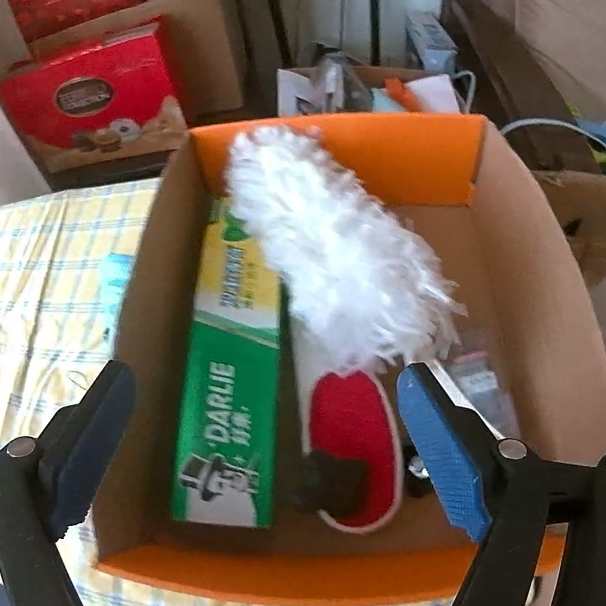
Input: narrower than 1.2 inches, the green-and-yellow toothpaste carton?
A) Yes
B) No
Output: B)
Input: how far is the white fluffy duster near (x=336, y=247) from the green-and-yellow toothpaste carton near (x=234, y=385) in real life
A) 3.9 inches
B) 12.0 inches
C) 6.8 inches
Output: A)
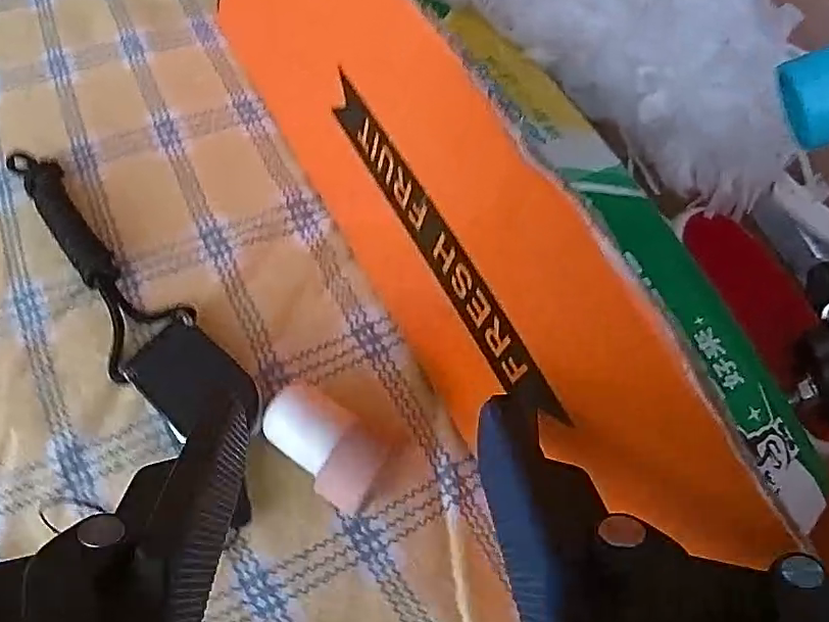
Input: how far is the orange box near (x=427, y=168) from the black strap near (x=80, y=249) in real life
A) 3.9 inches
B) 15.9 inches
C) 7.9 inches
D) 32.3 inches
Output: A)
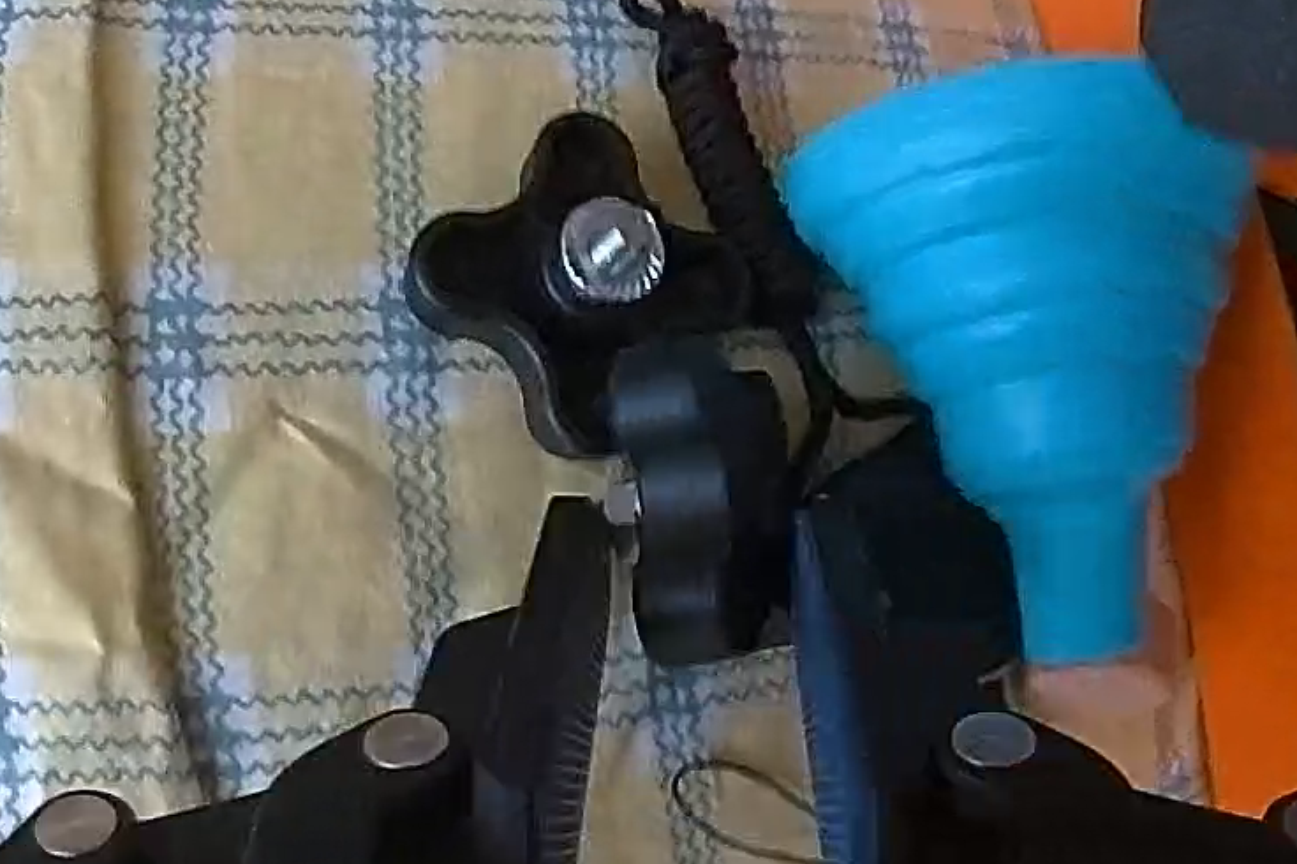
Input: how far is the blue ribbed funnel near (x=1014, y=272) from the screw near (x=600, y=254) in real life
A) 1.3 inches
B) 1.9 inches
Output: B)
